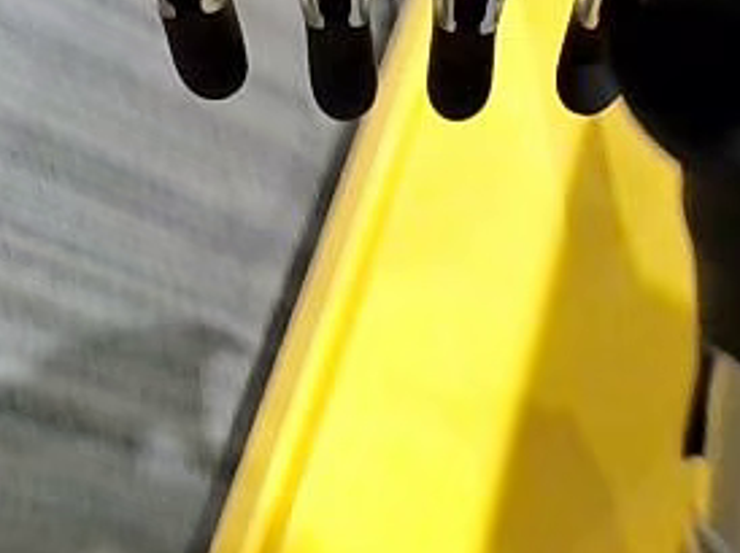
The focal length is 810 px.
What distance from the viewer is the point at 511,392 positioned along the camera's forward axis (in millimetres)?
490

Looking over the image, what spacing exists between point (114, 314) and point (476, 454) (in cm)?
29.4

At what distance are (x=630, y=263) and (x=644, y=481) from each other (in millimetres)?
151

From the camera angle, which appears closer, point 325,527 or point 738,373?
point 738,373

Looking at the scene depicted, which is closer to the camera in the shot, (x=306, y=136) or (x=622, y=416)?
(x=622, y=416)

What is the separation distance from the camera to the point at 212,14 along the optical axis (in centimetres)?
14.5

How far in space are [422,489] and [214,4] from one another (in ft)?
1.15

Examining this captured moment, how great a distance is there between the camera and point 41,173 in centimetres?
61.5

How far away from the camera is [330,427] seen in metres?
0.43

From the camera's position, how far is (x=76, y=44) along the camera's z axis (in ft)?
2.13

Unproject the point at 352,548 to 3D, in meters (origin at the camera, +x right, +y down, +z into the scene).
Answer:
(-0.008, 0.141, 0.420)

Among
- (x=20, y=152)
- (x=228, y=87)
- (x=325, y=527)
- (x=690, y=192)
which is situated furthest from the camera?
(x=20, y=152)

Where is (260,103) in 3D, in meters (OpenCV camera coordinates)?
(-0.090, -0.146, 0.701)

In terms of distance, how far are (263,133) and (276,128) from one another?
13 millimetres

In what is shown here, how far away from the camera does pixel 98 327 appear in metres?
0.60

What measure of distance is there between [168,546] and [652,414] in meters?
0.35

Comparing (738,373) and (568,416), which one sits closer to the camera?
(738,373)

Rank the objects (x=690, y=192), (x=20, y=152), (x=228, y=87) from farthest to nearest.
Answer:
(x=20, y=152), (x=228, y=87), (x=690, y=192)

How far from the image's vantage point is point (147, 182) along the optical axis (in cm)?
64.3

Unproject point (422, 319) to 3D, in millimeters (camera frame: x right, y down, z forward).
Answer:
(32, 25, 473)

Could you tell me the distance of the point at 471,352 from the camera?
483 millimetres

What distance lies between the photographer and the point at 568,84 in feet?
0.44

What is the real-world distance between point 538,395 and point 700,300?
432 millimetres
